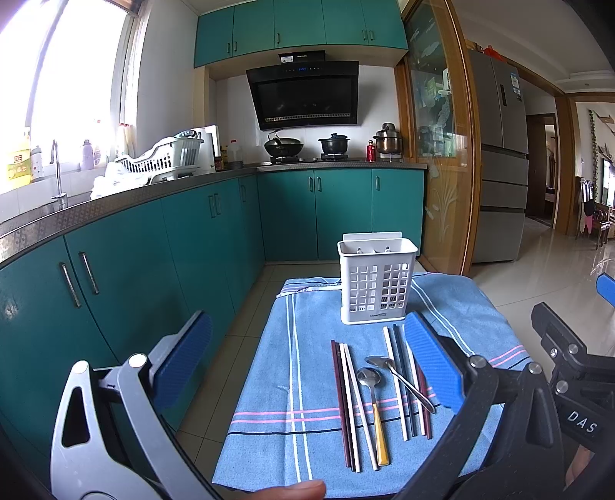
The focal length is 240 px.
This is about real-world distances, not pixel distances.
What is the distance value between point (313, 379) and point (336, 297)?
24.4cm

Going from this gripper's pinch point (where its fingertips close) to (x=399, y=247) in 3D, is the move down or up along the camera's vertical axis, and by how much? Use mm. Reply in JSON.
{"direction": "up", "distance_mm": 29}

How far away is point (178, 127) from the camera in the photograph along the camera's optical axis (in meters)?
1.43

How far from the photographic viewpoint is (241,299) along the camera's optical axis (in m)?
1.33

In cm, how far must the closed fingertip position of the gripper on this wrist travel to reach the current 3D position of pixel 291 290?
47.8

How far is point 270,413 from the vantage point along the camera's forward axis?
0.885ft

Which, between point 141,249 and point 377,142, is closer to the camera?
point 141,249

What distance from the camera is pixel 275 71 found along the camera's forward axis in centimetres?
151.1

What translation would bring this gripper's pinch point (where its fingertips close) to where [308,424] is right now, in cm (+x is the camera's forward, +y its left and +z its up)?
(12.1, -0.1, -20.9)

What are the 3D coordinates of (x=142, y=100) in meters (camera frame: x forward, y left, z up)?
(0.987, 1.020, 0.890)

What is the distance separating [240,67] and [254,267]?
180.5cm

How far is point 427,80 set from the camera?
4.248ft

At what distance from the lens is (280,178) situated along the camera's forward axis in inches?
66.15

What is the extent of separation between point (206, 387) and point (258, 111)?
6.732 ft

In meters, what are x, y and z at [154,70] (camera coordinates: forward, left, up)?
(1.000, 1.025, 1.165)

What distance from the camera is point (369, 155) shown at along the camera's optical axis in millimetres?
2011

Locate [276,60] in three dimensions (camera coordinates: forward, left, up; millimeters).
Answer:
(1623, 274, 1634)

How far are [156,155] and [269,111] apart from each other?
1.35 metres

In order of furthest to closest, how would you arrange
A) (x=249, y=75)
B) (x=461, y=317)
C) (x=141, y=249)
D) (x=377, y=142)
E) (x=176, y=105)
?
1. (x=377, y=142)
2. (x=249, y=75)
3. (x=176, y=105)
4. (x=141, y=249)
5. (x=461, y=317)

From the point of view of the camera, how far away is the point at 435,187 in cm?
150.3

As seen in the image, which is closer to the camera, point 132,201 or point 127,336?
point 127,336

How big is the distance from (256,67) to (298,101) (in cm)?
58.5

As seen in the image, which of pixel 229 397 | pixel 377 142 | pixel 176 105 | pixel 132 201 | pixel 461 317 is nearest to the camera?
pixel 461 317

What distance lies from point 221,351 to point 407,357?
93.3 centimetres

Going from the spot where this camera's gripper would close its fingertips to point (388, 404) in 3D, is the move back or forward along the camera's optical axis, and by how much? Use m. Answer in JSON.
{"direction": "forward", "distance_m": 0.139}

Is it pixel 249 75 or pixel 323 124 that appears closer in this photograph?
pixel 249 75

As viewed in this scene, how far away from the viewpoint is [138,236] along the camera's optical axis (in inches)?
21.01
